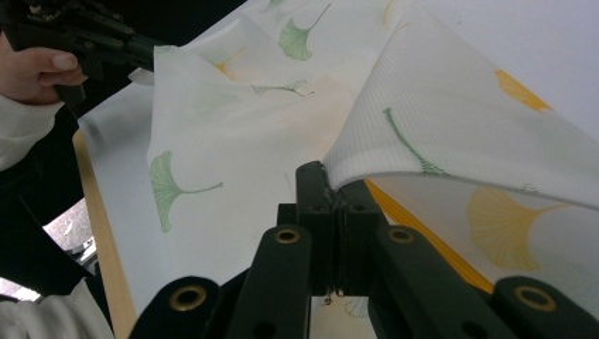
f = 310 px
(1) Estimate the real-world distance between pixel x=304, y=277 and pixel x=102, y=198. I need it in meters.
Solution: 0.348
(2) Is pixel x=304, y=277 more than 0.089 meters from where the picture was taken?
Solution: No
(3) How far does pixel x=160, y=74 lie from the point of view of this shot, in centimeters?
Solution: 28.5
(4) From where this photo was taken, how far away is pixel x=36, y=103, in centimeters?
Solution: 31.8
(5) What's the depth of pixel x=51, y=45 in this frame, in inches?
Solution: 11.2
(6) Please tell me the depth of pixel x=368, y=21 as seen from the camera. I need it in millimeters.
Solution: 326
